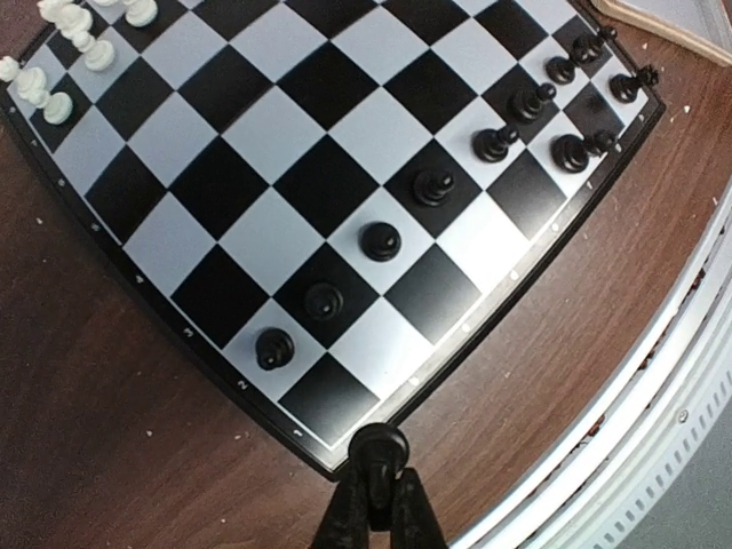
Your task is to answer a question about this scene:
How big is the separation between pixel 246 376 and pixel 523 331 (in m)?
0.132

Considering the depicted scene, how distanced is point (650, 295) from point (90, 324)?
0.311 m

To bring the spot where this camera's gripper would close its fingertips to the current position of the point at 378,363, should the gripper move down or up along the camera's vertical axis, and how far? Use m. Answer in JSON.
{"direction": "up", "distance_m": 0.021}

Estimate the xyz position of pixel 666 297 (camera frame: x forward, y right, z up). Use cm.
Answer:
(19.6, 18.2, -0.8)

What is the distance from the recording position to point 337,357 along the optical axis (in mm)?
155

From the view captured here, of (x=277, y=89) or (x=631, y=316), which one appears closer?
(x=277, y=89)

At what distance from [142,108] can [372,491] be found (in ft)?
0.565

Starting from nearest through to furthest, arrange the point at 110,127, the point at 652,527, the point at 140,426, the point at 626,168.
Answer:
the point at 110,127 < the point at 140,426 < the point at 626,168 < the point at 652,527

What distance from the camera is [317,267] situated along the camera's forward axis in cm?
15.2

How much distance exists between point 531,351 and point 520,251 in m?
0.056

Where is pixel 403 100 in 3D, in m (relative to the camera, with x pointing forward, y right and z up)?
(0.151, 0.011, 0.079)

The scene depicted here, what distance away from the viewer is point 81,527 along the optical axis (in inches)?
6.26

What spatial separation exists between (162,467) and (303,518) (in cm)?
7.9

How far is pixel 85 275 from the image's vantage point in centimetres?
15.3

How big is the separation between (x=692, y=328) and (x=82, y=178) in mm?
362

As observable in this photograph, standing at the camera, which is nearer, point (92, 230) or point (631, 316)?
point (92, 230)

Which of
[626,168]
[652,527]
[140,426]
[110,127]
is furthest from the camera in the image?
[652,527]

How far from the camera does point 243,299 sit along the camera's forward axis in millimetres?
149

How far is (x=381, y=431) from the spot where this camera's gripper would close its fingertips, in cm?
1.5

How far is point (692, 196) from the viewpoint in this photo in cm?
19.5

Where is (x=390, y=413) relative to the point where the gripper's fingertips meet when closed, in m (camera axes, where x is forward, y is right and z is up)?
(0.067, 0.005, -0.002)

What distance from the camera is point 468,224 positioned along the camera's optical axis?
0.518 feet

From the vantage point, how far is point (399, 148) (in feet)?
0.499

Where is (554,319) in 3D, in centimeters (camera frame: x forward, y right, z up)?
(18.5, 9.2, -1.8)

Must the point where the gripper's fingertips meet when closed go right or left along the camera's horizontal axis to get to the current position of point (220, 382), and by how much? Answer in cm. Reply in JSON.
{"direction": "left", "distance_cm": 6.7}

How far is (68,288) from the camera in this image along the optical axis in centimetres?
15.2

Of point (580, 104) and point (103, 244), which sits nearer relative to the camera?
point (103, 244)
